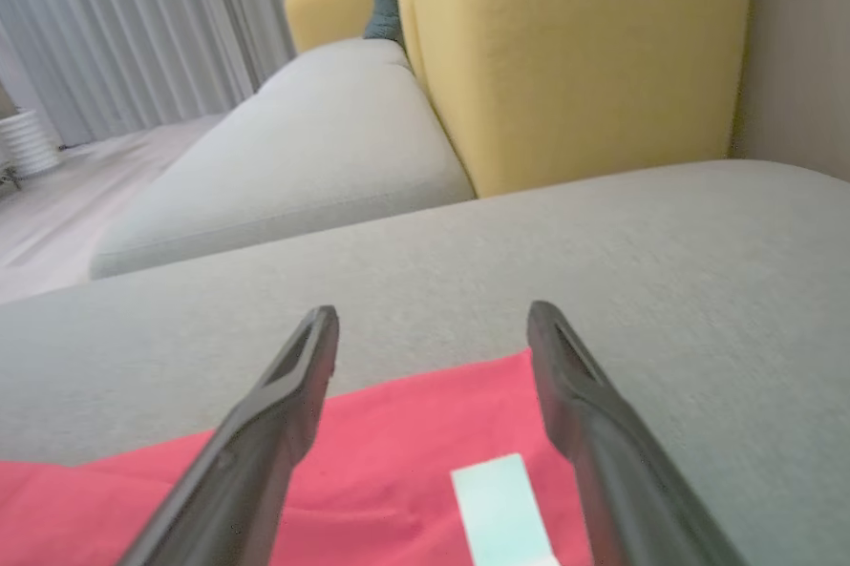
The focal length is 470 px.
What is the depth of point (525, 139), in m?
0.550
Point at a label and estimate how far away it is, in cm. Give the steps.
Location: (503, 510)
Edges: (468, 541), (542, 519)
Size in the image = sqrt((542 - 468)**2 + (541 - 519)**2) = 77 px
True size ~ 2.6 cm
Depth = focal length * true size / size in the image = 470 * 2.6 / 77 = 15.9 cm
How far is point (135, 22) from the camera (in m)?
3.276
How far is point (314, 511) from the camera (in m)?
0.189
